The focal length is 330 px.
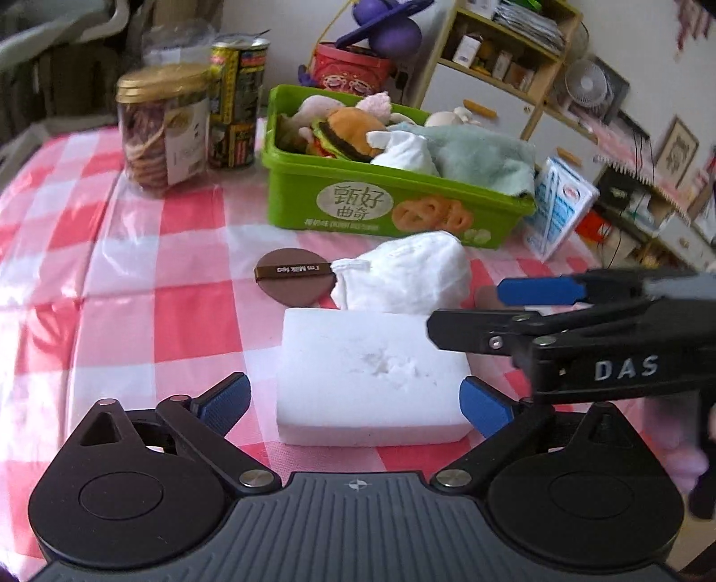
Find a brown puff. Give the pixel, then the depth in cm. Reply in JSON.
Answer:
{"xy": [293, 280], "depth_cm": 22.1}

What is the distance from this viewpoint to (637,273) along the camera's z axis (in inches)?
5.47

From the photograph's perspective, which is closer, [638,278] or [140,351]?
[638,278]

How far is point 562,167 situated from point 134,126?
40.6 centimetres

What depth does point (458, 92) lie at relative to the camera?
2.800ft

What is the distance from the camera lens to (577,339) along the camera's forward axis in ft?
0.277

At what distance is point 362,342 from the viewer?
0.569ft

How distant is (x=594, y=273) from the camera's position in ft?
0.527

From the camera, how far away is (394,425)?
0.149 metres

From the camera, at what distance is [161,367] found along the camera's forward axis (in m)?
0.162

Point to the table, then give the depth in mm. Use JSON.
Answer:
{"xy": [134, 268], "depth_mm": 196}

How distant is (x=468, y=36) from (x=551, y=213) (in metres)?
0.835

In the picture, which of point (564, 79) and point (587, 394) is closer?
point (587, 394)

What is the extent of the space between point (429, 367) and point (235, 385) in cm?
9.9

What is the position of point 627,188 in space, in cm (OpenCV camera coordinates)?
(109.4, -46.4, 96.5)

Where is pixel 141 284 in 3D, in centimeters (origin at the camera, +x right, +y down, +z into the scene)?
(-14.4, -1.2, 19.0)

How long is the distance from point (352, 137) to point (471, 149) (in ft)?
0.346

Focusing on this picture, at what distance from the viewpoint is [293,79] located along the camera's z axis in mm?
1070

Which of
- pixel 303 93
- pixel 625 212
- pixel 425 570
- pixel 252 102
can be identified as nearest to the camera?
pixel 425 570
